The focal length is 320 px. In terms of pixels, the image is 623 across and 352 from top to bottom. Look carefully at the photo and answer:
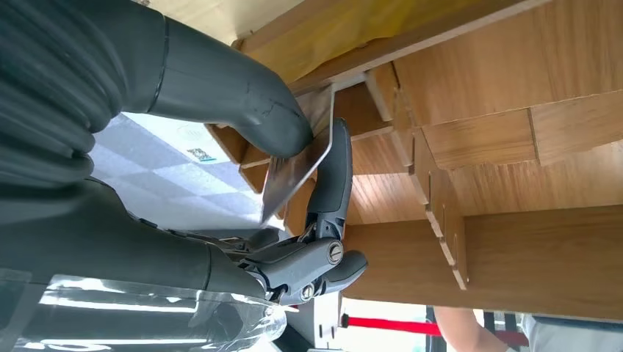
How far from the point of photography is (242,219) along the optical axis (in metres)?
3.377

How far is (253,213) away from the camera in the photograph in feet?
10.302
